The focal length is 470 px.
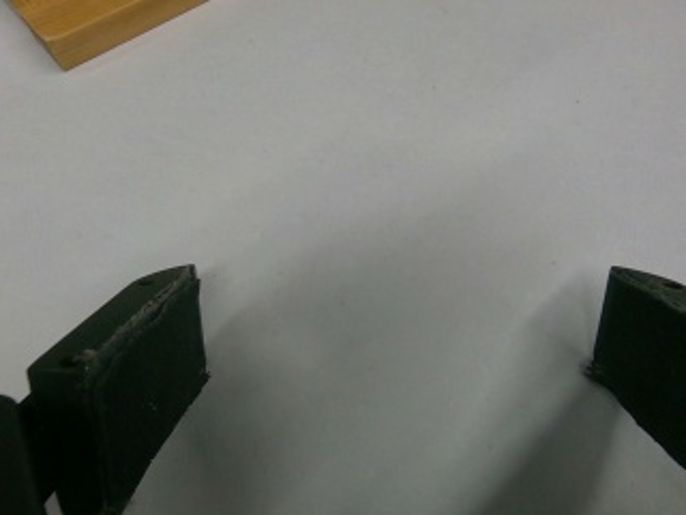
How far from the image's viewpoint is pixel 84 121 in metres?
0.141

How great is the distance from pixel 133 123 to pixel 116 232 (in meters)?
0.037

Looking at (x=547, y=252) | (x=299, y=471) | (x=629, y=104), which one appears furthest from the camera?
(x=629, y=104)

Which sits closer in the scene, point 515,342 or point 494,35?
point 515,342

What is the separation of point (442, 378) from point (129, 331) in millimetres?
68

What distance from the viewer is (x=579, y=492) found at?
9.5 cm

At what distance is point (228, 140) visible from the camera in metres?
0.137

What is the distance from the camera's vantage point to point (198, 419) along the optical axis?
0.340 ft

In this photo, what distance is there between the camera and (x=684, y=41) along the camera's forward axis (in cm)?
15.1

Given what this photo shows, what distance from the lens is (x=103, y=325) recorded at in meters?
0.068

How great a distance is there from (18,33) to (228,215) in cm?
10.4

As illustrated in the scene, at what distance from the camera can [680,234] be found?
4.71 inches

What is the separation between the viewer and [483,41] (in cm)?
15.3

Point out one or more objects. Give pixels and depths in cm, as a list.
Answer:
- white counter (419, 140): 13.5 cm

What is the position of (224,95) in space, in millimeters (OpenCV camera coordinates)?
(-37, -50, 144)

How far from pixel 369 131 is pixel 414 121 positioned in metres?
0.014

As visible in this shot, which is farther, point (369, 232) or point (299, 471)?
point (369, 232)

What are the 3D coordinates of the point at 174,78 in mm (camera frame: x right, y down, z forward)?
(-53, -56, 148)
